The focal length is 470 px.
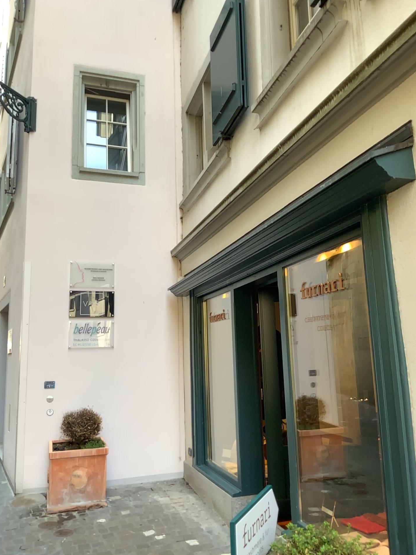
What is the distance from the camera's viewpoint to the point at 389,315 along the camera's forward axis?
2.09 meters

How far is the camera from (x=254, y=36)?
3.77 meters

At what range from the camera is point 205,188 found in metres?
4.93

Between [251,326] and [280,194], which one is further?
[251,326]

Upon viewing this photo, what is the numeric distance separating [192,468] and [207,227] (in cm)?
250

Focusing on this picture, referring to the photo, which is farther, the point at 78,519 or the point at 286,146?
the point at 78,519

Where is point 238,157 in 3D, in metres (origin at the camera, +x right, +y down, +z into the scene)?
(0.26, -1.03, 4.01)

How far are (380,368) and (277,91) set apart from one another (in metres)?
2.04

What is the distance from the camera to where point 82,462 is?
4498 millimetres

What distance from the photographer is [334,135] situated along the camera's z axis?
100 inches

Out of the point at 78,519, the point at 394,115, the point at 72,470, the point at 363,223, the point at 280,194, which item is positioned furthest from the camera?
the point at 72,470

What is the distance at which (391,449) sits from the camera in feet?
6.71

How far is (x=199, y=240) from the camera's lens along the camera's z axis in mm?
4870

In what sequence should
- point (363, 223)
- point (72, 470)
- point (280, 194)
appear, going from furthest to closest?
1. point (72, 470)
2. point (280, 194)
3. point (363, 223)

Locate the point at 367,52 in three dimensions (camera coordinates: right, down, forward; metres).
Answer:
(0.77, -1.08, 2.23)

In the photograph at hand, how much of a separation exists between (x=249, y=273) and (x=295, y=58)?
159cm

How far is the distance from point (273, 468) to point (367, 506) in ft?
3.44

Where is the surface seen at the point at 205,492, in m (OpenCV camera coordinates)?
(-0.02, 2.06, 4.47)

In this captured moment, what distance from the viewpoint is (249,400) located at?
4.09 meters

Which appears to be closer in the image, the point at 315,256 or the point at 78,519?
the point at 315,256

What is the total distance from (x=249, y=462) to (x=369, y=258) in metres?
2.50

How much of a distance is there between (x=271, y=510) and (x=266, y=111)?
265 centimetres

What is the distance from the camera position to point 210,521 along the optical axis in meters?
4.06
